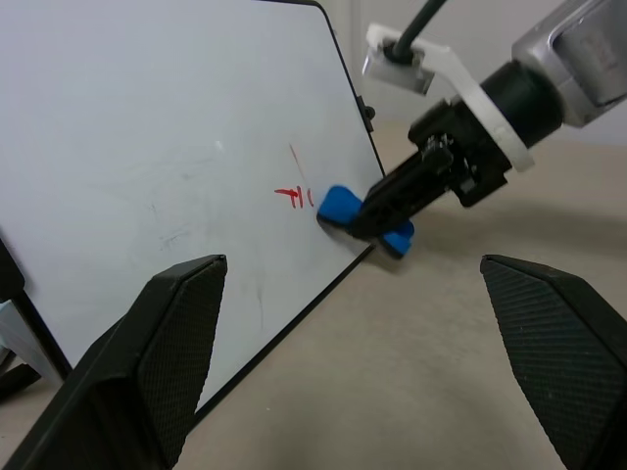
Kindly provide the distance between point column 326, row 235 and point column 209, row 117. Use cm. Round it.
~11 centimeters.
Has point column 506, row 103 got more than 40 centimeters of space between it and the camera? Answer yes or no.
No.
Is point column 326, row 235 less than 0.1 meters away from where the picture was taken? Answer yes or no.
No.
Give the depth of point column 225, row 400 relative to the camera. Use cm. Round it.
~20 centimeters.
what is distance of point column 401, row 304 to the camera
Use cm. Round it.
~26 centimeters.
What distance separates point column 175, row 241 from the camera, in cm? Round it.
~19 centimeters.
